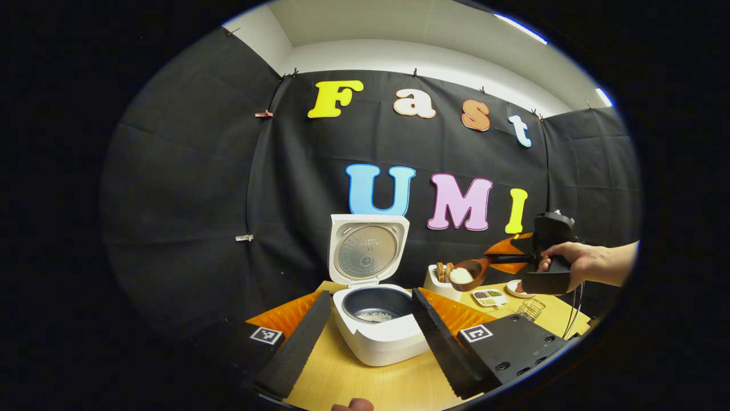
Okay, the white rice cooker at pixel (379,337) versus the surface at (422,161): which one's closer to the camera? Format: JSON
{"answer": "white rice cooker at pixel (379,337)"}

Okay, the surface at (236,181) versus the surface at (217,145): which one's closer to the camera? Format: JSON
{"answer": "surface at (217,145)"}

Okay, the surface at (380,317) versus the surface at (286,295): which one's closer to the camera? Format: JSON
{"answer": "surface at (380,317)"}

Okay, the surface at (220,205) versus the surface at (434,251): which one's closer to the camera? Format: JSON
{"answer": "surface at (220,205)"}

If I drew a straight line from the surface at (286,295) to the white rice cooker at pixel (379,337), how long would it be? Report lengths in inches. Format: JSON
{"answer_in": 32.0}

